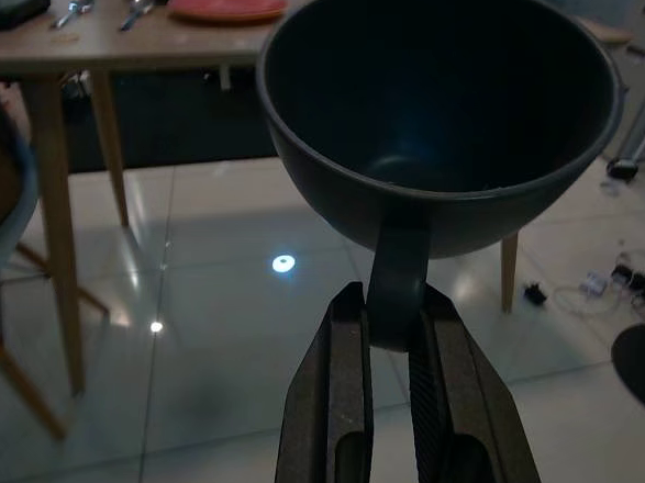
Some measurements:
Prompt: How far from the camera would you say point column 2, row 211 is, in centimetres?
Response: Measured from the camera, point column 2, row 211 is 75.6 centimetres away.

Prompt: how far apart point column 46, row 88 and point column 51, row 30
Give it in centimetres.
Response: A string stretched from point column 46, row 88 to point column 51, row 30 would measure 8.5 centimetres.

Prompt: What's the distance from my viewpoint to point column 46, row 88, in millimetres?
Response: From the viewpoint of this photo, point column 46, row 88 is 672 millimetres away.

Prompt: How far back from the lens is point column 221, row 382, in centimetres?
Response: Point column 221, row 382 is at a depth of 98.1 centimetres.

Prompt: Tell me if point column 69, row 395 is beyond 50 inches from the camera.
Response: Nope

